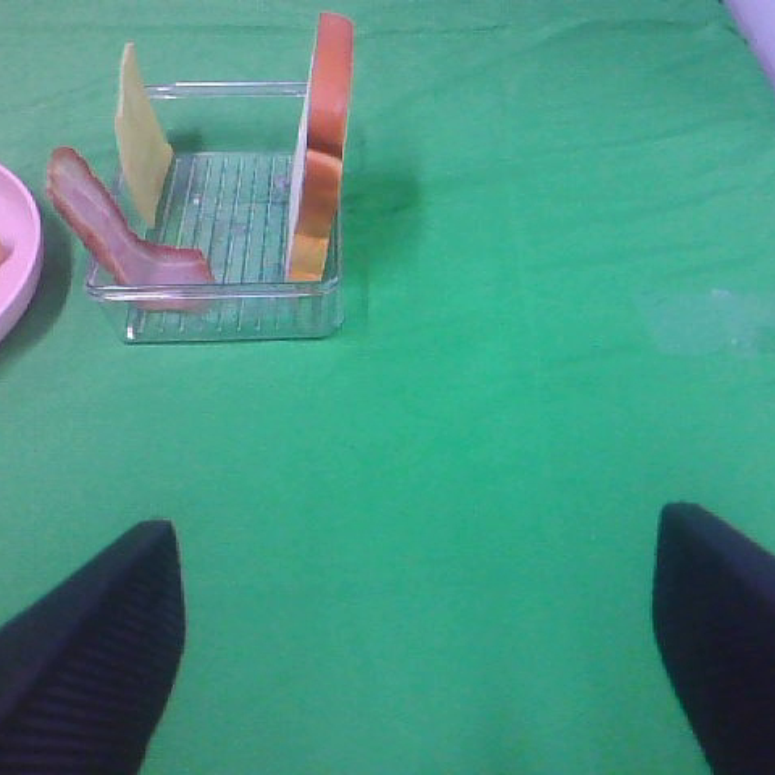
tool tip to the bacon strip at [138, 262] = 0.393m
